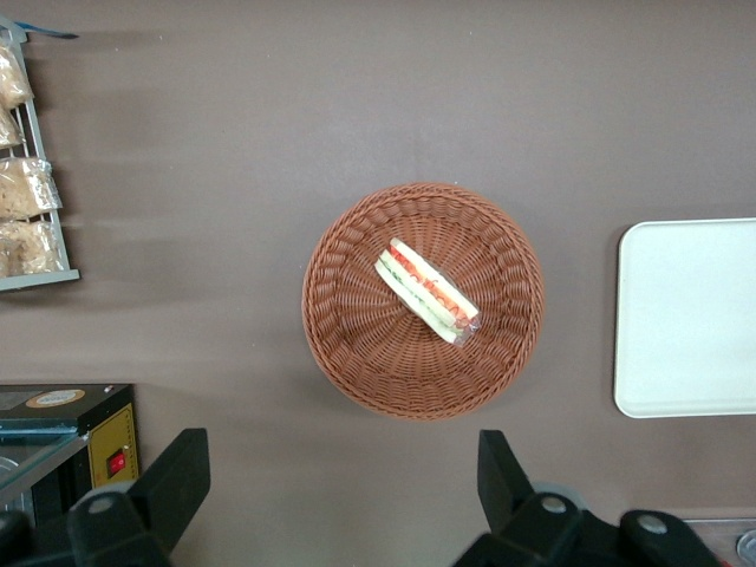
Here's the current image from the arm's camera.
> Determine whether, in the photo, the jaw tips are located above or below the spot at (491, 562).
above
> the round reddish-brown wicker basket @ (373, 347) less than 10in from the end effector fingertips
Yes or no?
no
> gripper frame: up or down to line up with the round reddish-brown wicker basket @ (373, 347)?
down
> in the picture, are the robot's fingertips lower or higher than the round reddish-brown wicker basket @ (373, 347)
lower
